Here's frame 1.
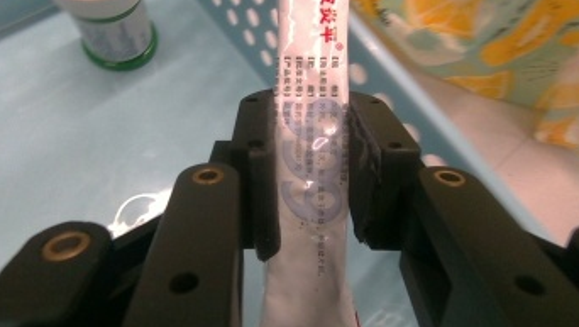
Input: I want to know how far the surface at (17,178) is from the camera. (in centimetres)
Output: 17.7
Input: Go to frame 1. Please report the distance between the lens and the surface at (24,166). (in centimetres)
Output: 17.8
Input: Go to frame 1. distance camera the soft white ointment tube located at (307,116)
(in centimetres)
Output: 9.0
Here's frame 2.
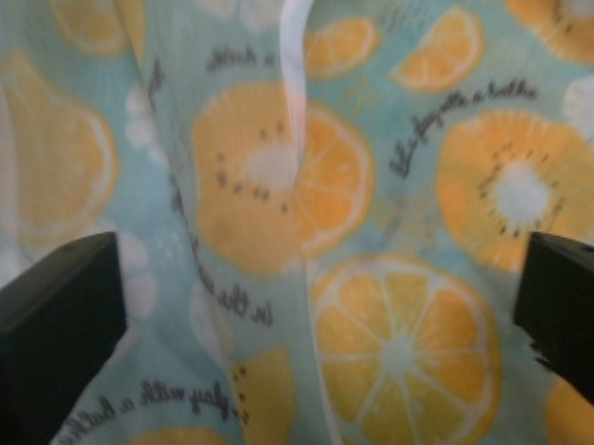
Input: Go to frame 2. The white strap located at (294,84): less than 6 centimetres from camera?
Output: no
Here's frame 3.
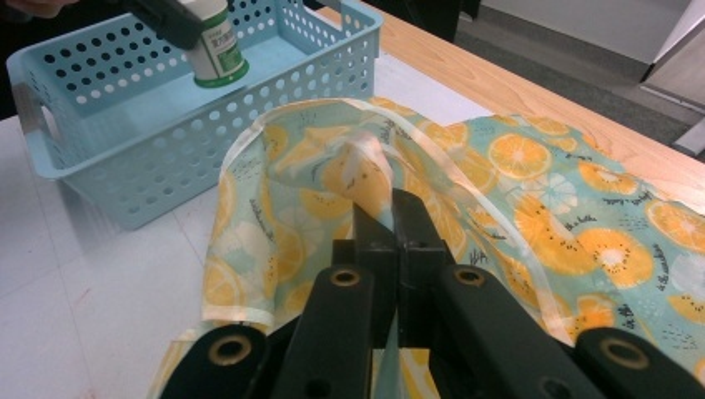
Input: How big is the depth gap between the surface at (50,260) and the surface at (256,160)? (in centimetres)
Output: 13.7
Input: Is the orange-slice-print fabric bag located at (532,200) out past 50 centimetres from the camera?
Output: no
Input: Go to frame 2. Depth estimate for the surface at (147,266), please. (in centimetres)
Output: 10.5
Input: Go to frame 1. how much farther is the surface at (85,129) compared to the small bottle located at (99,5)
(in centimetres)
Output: 3.5
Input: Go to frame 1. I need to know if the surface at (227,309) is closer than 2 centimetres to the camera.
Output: no
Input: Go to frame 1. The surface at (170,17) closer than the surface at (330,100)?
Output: no
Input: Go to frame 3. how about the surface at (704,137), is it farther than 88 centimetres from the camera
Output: yes
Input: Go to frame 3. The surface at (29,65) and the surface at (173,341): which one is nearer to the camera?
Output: surface at (173,341)
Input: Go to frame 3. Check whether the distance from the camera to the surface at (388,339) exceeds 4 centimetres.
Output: yes
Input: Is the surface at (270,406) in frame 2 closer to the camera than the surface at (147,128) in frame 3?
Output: yes
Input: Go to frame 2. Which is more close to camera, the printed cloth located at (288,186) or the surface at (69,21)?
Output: printed cloth located at (288,186)
